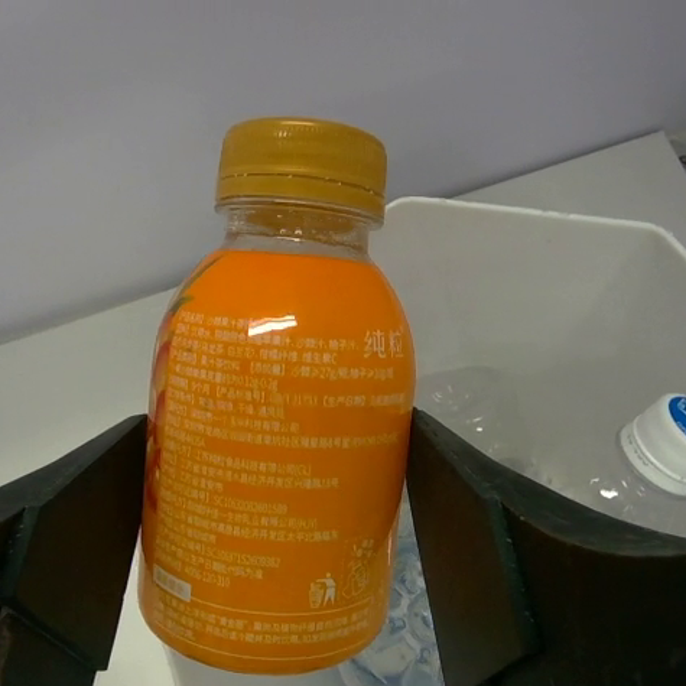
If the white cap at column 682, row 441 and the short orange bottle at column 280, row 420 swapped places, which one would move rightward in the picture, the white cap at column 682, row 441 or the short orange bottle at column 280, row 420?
the short orange bottle
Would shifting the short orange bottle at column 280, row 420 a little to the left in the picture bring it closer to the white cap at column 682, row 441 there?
no
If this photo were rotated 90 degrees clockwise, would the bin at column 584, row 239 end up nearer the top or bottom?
bottom
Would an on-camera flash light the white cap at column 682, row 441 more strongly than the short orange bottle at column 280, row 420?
no
